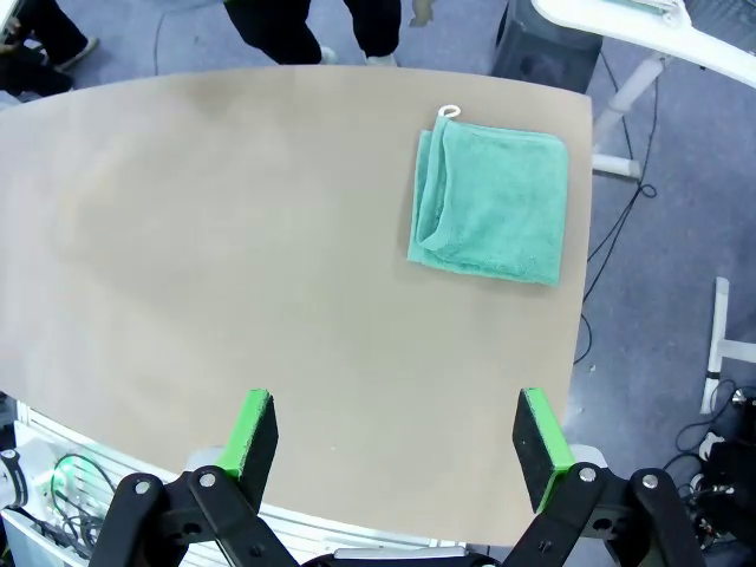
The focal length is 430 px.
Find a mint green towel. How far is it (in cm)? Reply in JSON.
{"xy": [490, 207], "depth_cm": 45.5}
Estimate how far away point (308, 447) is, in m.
0.514
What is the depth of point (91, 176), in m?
0.575
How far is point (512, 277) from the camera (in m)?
0.472
